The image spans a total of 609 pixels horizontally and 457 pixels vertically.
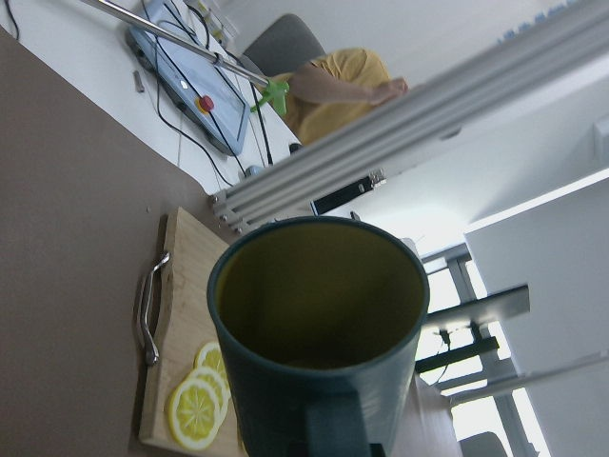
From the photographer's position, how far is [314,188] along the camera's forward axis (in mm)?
552

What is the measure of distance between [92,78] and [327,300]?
60.6 cm

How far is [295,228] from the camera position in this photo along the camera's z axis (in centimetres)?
17.0

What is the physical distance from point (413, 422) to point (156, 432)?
2.759ft

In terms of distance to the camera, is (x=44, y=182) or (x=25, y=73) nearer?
(x=44, y=182)

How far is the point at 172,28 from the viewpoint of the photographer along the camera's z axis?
2.847ft

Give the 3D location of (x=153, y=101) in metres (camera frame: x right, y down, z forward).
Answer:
(-0.260, -0.223, 0.760)

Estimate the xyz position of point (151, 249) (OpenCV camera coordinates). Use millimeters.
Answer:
(-156, 19, 452)

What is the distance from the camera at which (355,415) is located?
0.114 m

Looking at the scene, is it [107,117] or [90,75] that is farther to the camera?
[90,75]

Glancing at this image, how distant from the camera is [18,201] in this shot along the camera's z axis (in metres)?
0.338

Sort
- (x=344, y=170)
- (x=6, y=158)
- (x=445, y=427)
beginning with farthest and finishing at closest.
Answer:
1. (x=445, y=427)
2. (x=344, y=170)
3. (x=6, y=158)

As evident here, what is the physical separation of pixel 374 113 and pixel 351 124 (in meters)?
0.028

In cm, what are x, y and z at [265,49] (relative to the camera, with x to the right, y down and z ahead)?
(-15.1, -69.9, 170.9)

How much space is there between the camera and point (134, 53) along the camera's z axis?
2.508 feet

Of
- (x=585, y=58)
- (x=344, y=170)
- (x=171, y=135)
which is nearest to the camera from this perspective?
(x=585, y=58)

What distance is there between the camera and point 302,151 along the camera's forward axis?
53.3 cm

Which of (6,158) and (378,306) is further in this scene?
(6,158)

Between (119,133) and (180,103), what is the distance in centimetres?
36.4

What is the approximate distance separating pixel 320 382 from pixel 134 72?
754mm

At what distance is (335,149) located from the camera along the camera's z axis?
1.673ft

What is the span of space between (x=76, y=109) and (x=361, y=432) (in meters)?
0.438

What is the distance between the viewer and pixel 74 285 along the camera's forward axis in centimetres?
35.4
